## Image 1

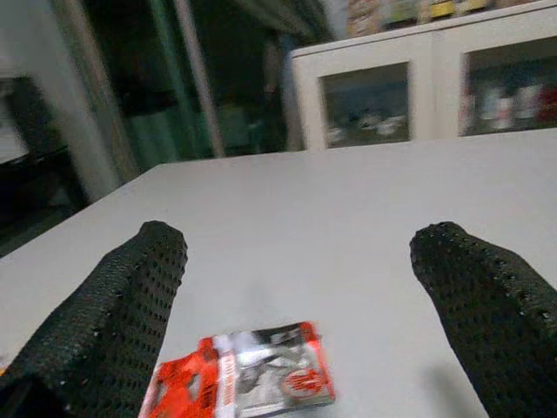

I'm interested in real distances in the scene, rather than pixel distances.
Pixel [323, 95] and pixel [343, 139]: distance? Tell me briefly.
The 3D distance between pixel [323, 95] and pixel [343, 139] comes to 13.4 centimetres.

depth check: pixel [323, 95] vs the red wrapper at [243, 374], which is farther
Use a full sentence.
Of the pair pixel [323, 95] and the red wrapper at [243, 374], the one farther out is pixel [323, 95].

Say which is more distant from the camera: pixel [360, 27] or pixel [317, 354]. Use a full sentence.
Between pixel [360, 27] and pixel [317, 354], the greater distance from the camera belongs to pixel [360, 27].

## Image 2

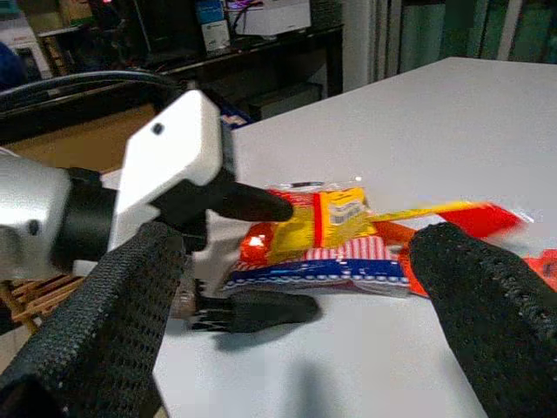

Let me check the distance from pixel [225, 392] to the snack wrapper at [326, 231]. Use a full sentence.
The Euclidean distance from pixel [225, 392] to the snack wrapper at [326, 231] measures 12.8 centimetres.

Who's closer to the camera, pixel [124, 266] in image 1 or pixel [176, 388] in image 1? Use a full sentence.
Of pixel [124, 266] in image 1 and pixel [176, 388] in image 1, the shallower in depth is pixel [124, 266] in image 1.

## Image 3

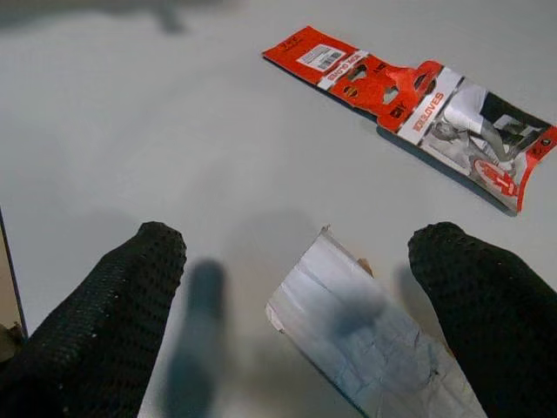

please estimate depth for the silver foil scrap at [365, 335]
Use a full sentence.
The silver foil scrap at [365, 335] sits 10.4 centimetres from the camera.

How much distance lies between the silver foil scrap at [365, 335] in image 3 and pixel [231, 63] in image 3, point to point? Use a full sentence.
The silver foil scrap at [365, 335] in image 3 and pixel [231, 63] in image 3 are 15.6 centimetres apart.

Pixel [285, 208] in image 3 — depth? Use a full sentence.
The camera is separated from pixel [285, 208] in image 3 by 14.6 centimetres.

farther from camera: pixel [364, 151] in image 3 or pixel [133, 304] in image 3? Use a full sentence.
Between pixel [364, 151] in image 3 and pixel [133, 304] in image 3, the greater distance from the camera belongs to pixel [364, 151] in image 3.

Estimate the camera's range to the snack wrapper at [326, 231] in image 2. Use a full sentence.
The camera depth at the snack wrapper at [326, 231] in image 2 is 25.5 centimetres.

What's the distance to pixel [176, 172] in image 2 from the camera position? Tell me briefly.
The camera depth at pixel [176, 172] in image 2 is 13.5 centimetres.

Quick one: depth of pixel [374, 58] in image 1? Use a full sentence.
The camera's distance to pixel [374, 58] in image 1 comes out to 87.5 centimetres.

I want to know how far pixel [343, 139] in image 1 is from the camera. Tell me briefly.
The camera depth at pixel [343, 139] in image 1 is 99.3 centimetres.

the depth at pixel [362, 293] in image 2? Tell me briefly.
Pixel [362, 293] in image 2 is at a depth of 20.9 centimetres.

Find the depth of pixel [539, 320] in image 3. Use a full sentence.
In camera coordinates, pixel [539, 320] in image 3 has a depth of 5.8 centimetres.

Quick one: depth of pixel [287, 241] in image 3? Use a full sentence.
The camera is separated from pixel [287, 241] in image 3 by 13.7 centimetres.

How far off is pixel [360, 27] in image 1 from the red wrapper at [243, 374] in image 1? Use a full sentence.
Measured in 3D, the distance from the red wrapper at [243, 374] in image 1 to pixel [360, 27] in image 1 is 109.4 centimetres.

